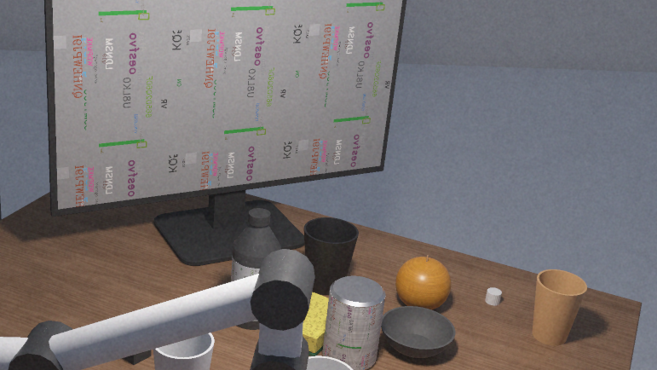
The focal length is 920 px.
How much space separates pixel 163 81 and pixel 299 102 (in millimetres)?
238

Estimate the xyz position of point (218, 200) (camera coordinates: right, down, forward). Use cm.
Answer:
(-18.1, 2.6, 151.2)

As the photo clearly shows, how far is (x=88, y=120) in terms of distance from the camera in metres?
1.33

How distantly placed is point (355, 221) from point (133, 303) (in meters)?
1.68

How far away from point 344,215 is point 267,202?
4.478ft

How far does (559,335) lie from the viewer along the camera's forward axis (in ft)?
4.35

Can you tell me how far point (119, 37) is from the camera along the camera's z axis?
51.29 inches

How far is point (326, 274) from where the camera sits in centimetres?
137.5

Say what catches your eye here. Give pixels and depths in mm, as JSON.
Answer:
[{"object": "cup", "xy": [329, 254], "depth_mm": 1356}, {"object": "can", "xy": [354, 321], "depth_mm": 1191}, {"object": "bowl", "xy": [417, 331], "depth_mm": 1322}, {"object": "cap", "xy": [493, 296], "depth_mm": 1411}]

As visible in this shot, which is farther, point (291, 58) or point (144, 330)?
point (291, 58)

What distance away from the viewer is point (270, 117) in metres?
1.48

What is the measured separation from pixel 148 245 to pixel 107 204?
112mm

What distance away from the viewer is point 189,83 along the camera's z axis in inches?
54.55

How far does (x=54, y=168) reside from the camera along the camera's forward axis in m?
1.34

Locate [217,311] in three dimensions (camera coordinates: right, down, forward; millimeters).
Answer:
(-105, 119, 870)

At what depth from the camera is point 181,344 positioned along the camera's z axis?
110.4cm

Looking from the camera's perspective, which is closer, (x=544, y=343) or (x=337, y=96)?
(x=544, y=343)
